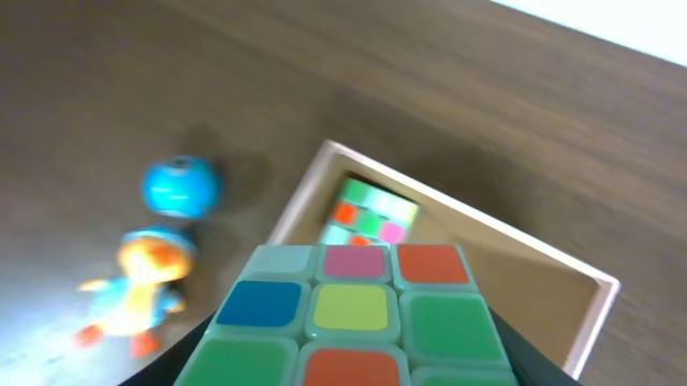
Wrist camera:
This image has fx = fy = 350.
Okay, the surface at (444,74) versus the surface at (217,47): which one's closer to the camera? The surface at (444,74)
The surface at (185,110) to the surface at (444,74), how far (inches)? 11.2 in
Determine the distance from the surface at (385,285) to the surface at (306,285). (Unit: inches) 0.7 in
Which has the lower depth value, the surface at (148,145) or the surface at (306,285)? The surface at (306,285)
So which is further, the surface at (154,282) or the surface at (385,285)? The surface at (154,282)
